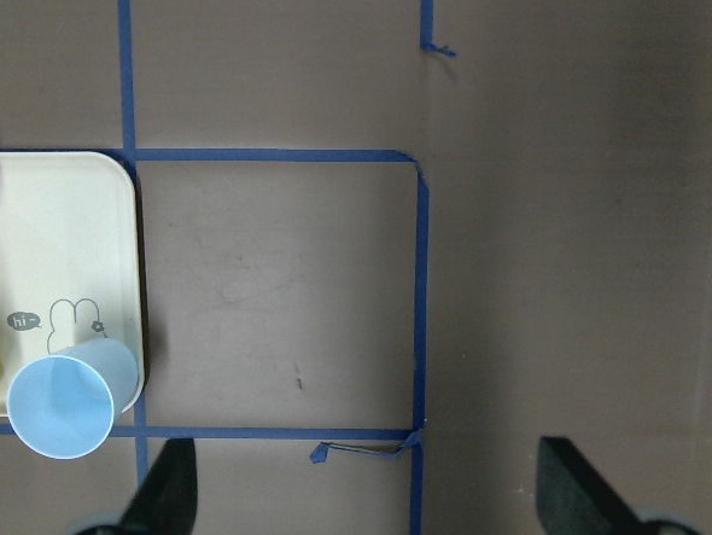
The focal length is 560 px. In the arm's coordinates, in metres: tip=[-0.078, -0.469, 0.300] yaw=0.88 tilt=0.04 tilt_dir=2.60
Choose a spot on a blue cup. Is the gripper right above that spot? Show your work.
Blue cup: pixel (66, 396)
Going straight down, the gripper lands at: (349, 288)
Gap right in the picture: about -0.231 m
Gap up in the picture: about -0.080 m
Picture right, in the arm's axes = (cos(yaw), sin(yaw)) = (cos(0.88), sin(0.88)) = (0.637, 0.771)
Picture up, in the arm's axes = (-sin(yaw), cos(yaw)) = (-0.771, 0.637)
Move = gap right * picture right + gap up * picture up = -0.231 * (0.637, 0.771) + (-0.080) * (-0.771, 0.637) = (-0.085, -0.229) m
Target = tip + move = (-0.078, -0.469) + (-0.085, -0.229) = (-0.163, -0.698) m
Length of the move = sqrt((-0.085)^2 + (-0.229)^2) = 0.244 m
Lined up (within 0.02 m)? 0.244 >= 0.02, so no
